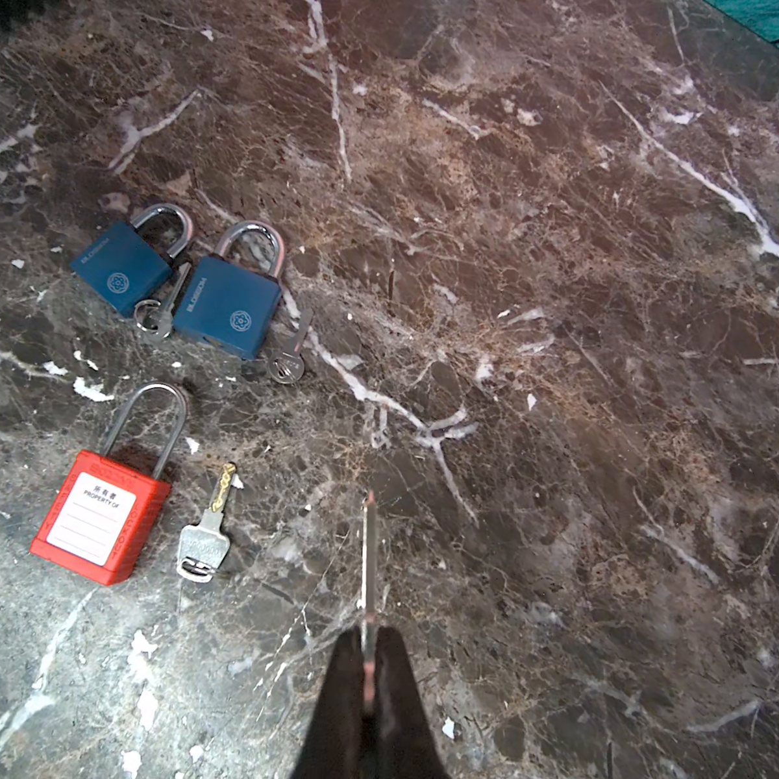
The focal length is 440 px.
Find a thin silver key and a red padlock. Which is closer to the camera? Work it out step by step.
Thin silver key: at (154, 312), depth ≈ 23.2 cm
Red padlock: at (106, 507), depth ≈ 19.5 cm
Depths: 19.5 < 23.2
Closer: red padlock
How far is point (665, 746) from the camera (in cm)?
21.4
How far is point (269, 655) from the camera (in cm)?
20.6
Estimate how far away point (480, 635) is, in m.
0.217
